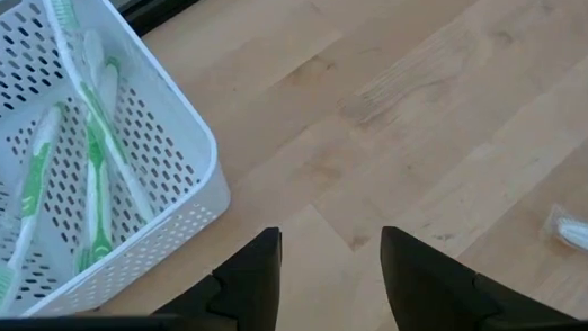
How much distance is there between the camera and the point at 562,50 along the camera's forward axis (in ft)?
0.972

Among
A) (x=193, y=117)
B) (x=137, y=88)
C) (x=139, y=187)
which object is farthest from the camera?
(x=137, y=88)

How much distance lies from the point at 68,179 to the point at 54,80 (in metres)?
0.084

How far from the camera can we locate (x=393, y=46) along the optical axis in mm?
304

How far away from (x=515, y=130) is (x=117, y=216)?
0.987ft

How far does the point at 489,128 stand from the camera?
27.6 cm

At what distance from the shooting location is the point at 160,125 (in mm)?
284

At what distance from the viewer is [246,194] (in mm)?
266

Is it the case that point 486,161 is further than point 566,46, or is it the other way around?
point 566,46

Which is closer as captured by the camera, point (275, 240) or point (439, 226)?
point (275, 240)

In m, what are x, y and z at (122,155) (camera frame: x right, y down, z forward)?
(-0.114, -0.006, 0.242)

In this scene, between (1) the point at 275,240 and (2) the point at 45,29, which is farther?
(2) the point at 45,29

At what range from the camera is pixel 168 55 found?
310 millimetres

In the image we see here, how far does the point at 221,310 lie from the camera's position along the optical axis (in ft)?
0.196

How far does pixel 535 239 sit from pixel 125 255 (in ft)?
0.851

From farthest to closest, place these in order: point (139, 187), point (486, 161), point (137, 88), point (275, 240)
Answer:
point (137, 88) > point (486, 161) > point (139, 187) > point (275, 240)

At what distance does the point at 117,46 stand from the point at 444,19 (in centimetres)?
26.8

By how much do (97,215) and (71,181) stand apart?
0.053 meters

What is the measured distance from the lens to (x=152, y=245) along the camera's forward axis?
204 millimetres

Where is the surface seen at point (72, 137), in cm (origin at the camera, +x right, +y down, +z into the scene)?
(-17.2, -2.1, 28.2)

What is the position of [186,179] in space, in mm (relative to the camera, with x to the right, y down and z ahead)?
(-80, 11, 270)

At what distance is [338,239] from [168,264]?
0.119 meters

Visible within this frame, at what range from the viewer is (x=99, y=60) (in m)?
0.286
